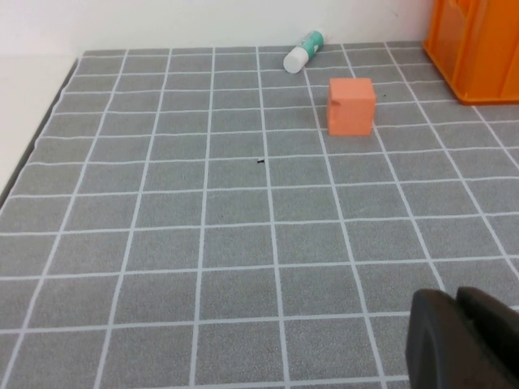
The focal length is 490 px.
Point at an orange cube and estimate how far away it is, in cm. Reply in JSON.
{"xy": [352, 99], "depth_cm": 41.2}
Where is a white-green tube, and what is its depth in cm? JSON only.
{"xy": [302, 53], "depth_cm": 53.3}
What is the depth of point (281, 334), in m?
0.28
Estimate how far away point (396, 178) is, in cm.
38.7
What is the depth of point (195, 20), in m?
0.57
